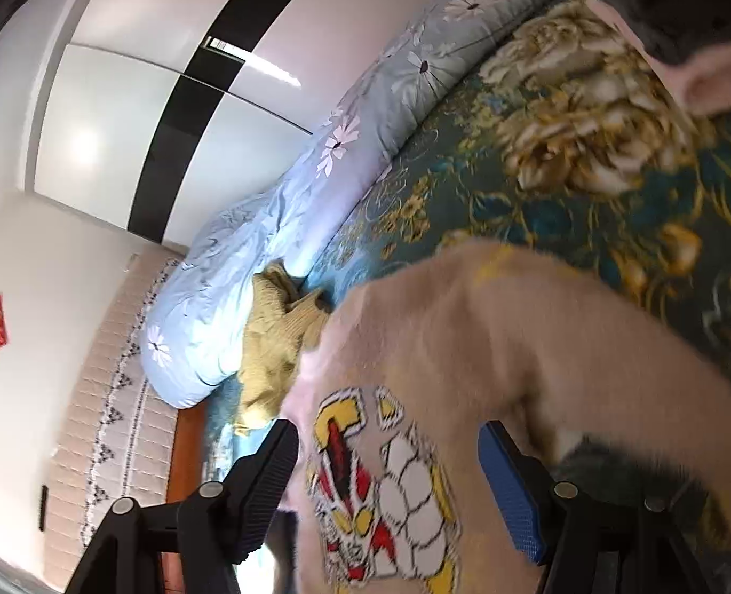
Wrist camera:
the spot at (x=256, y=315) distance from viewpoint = 65 centimetres
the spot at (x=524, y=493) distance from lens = 7 centimetres
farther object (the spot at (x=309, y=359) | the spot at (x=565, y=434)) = the spot at (x=309, y=359)
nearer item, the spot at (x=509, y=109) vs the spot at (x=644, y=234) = the spot at (x=644, y=234)
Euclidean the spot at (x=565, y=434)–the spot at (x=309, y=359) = 30 centimetres
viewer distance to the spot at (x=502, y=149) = 31 centimetres
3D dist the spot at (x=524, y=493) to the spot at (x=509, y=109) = 40 centimetres
